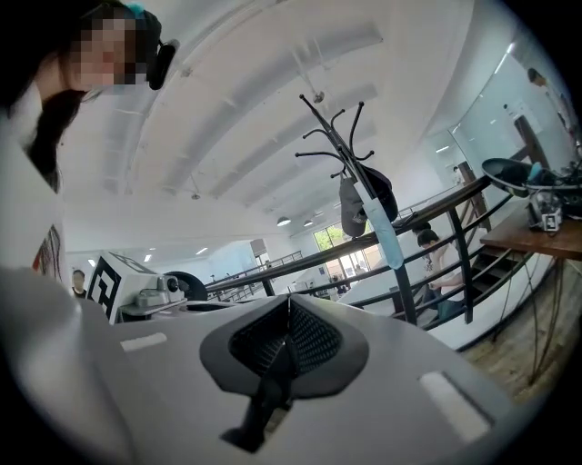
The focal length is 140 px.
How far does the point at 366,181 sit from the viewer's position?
496mm

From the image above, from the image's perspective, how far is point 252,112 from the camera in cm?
199.7

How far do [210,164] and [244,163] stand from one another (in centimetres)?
82.6

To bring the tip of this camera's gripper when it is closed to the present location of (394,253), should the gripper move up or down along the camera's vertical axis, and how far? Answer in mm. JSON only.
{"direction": "down", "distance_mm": 32}

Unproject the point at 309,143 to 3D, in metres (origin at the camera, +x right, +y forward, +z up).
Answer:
(0.491, 3.217, 2.219)

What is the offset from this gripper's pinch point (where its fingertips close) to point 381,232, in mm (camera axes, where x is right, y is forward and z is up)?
(313, 308, 37)

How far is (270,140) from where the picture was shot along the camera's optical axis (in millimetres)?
2821

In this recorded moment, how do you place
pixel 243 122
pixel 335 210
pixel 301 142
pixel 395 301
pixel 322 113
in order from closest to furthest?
1. pixel 395 301
2. pixel 243 122
3. pixel 322 113
4. pixel 301 142
5. pixel 335 210

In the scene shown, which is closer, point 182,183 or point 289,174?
point 182,183

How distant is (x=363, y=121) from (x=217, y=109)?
11.282ft

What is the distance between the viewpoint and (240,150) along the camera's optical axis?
276.0 cm

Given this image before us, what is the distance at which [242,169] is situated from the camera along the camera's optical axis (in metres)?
3.344

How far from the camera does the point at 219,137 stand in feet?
7.264

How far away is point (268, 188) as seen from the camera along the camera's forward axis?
4.460 metres

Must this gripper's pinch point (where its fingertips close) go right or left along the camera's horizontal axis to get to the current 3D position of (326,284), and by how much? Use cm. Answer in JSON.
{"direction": "right", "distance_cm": 24.8}

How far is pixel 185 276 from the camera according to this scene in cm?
45.9

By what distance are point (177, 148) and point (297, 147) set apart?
8.980ft

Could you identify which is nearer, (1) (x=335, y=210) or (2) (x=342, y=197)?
(2) (x=342, y=197)

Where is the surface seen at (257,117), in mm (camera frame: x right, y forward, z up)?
(-623, 2152, 2102)

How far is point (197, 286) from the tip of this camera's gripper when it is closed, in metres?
0.577

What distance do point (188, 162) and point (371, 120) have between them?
182.68 inches

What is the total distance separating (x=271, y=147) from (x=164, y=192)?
289.0cm

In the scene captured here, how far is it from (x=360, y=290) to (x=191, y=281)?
2.279 meters

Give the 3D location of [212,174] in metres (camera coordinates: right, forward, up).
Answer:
(-1.959, 3.040, 1.340)

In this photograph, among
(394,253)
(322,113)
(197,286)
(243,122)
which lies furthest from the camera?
(322,113)

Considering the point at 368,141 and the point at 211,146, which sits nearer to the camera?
the point at 211,146

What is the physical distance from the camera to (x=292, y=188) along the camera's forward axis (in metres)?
4.811
